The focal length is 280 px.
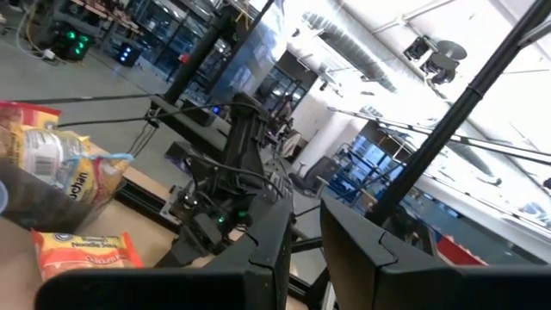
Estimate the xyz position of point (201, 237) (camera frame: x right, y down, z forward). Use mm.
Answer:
(-123, 127, 448)

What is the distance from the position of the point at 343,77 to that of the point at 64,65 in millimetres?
4279

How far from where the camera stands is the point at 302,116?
506.0 cm

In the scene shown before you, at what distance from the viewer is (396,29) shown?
379.5 centimetres

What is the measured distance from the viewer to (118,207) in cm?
57.8

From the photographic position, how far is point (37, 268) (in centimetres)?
36.5

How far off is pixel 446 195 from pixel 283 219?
542.0 cm

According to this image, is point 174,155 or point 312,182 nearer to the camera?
point 174,155

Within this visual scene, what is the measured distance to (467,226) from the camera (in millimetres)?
4572

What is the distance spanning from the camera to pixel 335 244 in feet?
0.282

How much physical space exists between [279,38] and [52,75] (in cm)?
323.5

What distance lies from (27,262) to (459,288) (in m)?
0.497

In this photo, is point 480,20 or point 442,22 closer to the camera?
point 480,20

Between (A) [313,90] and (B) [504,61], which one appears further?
(A) [313,90]

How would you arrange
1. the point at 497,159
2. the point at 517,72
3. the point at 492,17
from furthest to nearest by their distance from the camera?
the point at 497,159 > the point at 517,72 > the point at 492,17

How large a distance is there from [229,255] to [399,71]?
188.85 inches

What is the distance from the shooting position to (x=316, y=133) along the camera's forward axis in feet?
16.628

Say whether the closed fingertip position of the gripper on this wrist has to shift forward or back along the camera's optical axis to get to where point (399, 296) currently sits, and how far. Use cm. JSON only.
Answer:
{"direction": "back", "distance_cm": 6.0}

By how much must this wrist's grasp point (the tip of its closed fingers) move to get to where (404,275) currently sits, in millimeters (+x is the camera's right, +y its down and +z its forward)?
(12, 2, -61)

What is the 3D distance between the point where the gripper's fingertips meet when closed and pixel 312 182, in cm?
450.7

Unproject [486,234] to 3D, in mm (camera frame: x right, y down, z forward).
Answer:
(3419, 1253, 4516)

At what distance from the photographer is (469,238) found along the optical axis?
4499 mm

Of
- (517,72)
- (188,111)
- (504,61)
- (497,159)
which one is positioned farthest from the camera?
(497,159)

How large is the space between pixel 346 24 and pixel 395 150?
2274 millimetres

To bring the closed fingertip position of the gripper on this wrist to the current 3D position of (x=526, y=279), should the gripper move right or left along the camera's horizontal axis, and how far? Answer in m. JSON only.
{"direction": "right", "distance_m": 0.021}

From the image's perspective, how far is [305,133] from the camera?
506.8cm

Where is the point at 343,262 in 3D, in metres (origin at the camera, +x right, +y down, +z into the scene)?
(0.019, 0.030, 0.079)
